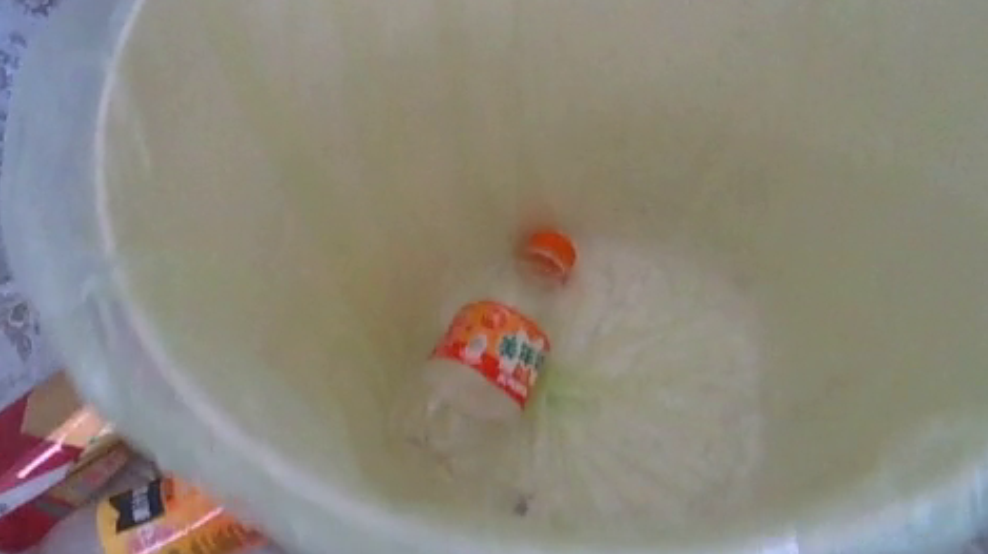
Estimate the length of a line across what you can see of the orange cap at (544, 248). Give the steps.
True span ≈ 2.9 cm
Edge pixels: (528, 240), (573, 263)
Span in the image = √((573 − 528)² + (263 − 240)²) = 51 px
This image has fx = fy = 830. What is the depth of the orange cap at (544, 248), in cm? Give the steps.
Depth = focal length × true span ÷ span in the image = 830 × 2.9 ÷ 51 = 47.2 cm
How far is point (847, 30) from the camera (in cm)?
28.9
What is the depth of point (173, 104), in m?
0.251
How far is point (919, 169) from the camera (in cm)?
27.5
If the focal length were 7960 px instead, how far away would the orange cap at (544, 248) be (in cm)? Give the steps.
Depth = focal length × true span ÷ span in the image = 7960 × 2.9 ÷ 51 = 452.6 cm
